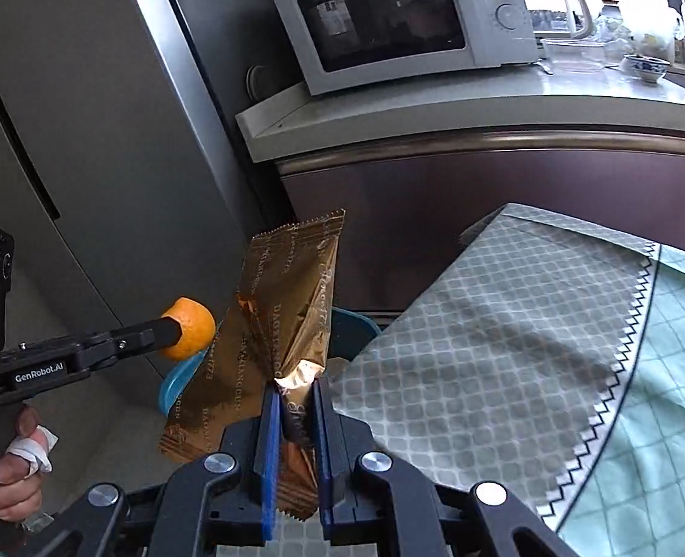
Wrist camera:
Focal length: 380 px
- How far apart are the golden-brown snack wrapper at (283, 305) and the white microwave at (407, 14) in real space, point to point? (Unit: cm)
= 62.4
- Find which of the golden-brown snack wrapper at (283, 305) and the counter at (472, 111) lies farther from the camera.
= counter
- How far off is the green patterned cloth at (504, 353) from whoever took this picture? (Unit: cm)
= 21.7
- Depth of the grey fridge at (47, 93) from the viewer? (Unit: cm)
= 45.3
